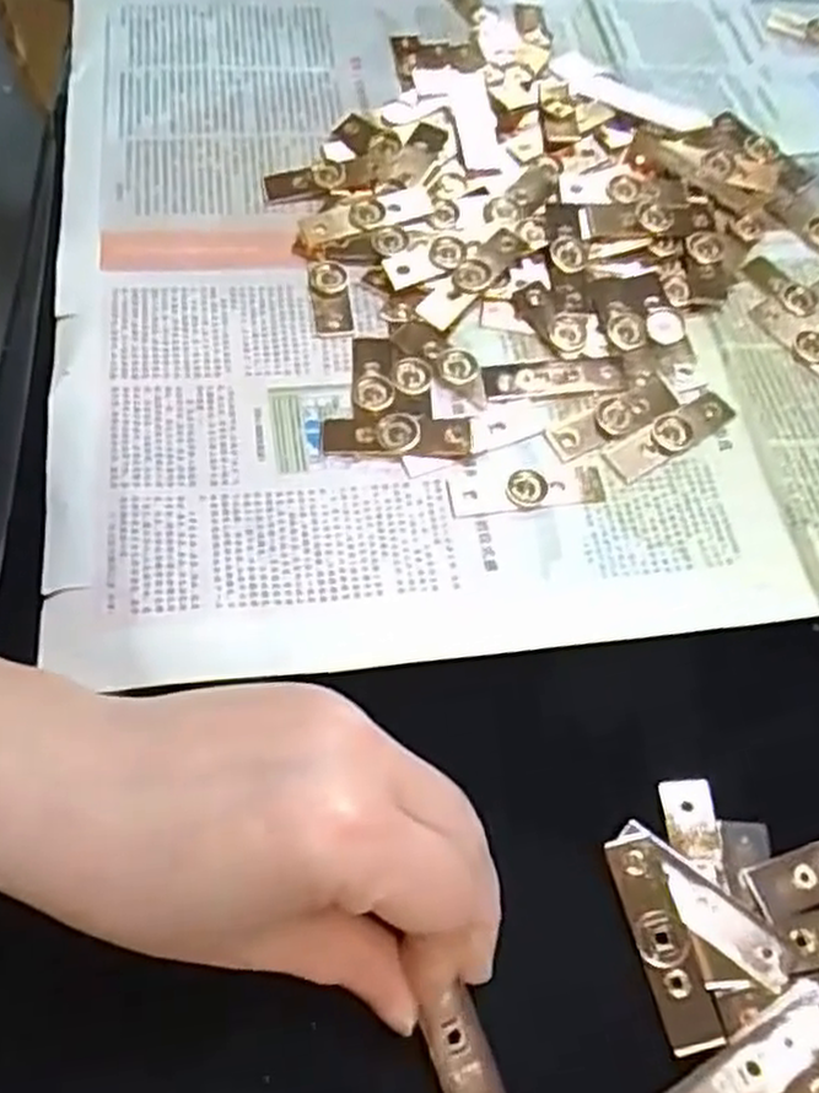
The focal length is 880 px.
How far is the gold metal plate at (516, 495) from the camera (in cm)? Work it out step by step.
Endpoints: (448, 499), (602, 480)
Real size ≈ 5.9 cm
Size in pixels = √((602 - 448)² + (499 - 480)²) = 155 px
Distance from the camera = focal length · real size / size in pixels = 880 · 5.9 / 155 = 33.5 cm
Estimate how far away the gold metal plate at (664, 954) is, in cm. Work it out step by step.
Endpoints: (629, 823), (707, 1051)
Real size ≈ 7.2 cm
Size in pixels = √((707 - 629)² + (1051 - 823)²) = 241 px
Distance from the camera = focal length · real size / size in pixels = 880 · 7.2 / 241 = 26.3 cm
